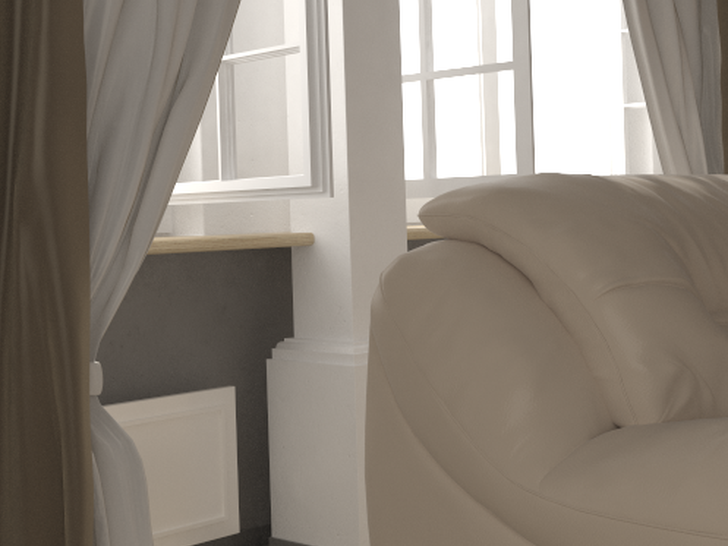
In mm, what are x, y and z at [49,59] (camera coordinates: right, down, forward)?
(-474, -322, 1950)

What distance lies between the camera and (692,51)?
3.48 m

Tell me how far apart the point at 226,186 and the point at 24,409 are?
1033 millimetres

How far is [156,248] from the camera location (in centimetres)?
278

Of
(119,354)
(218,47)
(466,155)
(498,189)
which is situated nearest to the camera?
(498,189)

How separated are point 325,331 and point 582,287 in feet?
4.37

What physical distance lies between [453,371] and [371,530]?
302 mm

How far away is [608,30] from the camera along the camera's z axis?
4.68m

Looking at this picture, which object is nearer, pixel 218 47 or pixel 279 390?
pixel 218 47

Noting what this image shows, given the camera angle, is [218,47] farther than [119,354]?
No

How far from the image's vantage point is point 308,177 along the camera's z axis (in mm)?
2683

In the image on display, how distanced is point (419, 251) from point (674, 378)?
1.43 ft

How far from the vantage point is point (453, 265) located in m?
1.94

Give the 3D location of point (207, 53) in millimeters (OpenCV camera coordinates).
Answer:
(-273, -384, 2254)

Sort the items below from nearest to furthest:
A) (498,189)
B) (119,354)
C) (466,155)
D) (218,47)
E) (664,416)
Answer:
(664,416), (498,189), (218,47), (119,354), (466,155)

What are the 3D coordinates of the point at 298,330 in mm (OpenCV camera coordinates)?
(-160, 138, 3171)

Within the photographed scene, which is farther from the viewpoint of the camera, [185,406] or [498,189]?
[185,406]

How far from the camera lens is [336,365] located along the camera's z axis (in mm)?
3017

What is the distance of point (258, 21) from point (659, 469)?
2.00 metres

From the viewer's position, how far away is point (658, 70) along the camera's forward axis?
3345mm

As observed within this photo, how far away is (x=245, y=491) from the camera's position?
329cm

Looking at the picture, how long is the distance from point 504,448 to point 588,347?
0.19 meters

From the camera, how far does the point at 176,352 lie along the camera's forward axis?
10.3 feet
